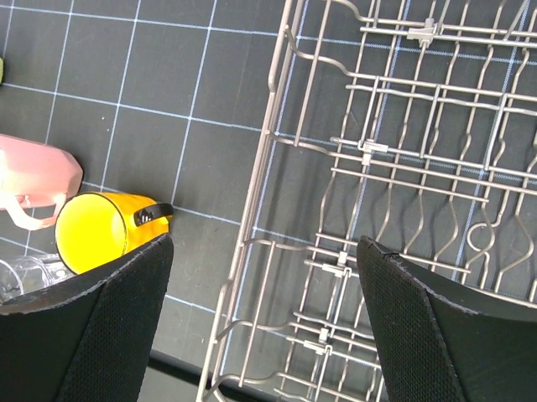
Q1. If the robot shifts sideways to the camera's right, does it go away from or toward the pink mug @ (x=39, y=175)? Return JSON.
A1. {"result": "away from"}

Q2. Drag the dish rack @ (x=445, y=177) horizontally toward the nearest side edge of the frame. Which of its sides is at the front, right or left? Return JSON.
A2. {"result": "right"}

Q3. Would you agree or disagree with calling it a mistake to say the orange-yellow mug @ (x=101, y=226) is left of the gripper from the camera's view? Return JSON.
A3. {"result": "disagree"}

